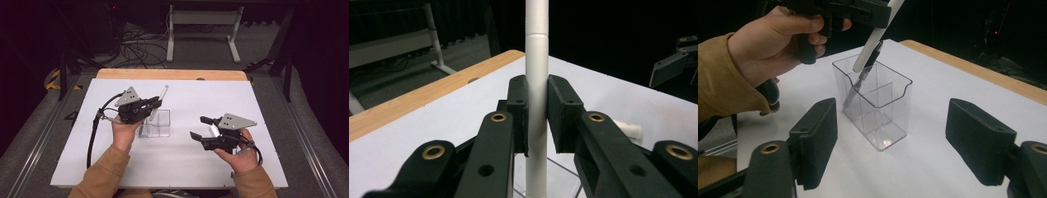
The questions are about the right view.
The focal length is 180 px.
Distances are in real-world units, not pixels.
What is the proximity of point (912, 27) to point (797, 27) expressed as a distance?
134.6cm

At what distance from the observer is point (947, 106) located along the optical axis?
34.8cm

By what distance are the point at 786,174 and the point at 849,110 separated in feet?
0.85

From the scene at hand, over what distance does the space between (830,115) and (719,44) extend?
23.2cm

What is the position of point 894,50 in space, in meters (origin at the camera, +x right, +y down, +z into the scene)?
(0.071, -0.157, 0.585)

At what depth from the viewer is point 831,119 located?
0.09m

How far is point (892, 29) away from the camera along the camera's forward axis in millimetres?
1299

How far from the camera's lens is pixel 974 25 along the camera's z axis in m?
1.48

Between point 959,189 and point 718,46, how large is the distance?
35.0 cm

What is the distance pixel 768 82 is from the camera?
28.4 centimetres

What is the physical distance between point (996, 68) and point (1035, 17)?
20.29 inches

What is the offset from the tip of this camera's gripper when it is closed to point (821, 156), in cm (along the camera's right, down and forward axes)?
(-3.1, 1.8, -3.6)

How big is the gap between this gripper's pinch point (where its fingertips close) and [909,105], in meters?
0.15

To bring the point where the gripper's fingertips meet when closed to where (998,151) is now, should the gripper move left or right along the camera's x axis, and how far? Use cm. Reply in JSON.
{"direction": "right", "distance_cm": 3.3}

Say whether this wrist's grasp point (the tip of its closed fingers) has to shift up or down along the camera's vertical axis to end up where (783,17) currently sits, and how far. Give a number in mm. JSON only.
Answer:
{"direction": "up", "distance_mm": 99}

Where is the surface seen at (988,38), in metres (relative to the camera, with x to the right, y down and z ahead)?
(1.115, -0.583, 1.713)

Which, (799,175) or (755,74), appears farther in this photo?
(755,74)

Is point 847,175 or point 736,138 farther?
point 736,138

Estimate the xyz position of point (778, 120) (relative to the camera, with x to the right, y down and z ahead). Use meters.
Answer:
(-0.178, 0.040, 0.340)

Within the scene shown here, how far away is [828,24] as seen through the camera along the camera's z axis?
0.683ft

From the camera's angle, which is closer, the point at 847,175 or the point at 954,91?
the point at 847,175

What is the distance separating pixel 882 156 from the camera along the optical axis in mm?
265

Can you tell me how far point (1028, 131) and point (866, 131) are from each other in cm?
26.3

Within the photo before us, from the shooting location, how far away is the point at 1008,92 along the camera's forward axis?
14.65 inches

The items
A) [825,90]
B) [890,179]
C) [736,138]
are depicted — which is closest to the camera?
[890,179]

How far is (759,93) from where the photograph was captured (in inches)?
10.26

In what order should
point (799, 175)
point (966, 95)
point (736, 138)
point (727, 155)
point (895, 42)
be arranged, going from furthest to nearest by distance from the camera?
point (736, 138)
point (727, 155)
point (895, 42)
point (966, 95)
point (799, 175)
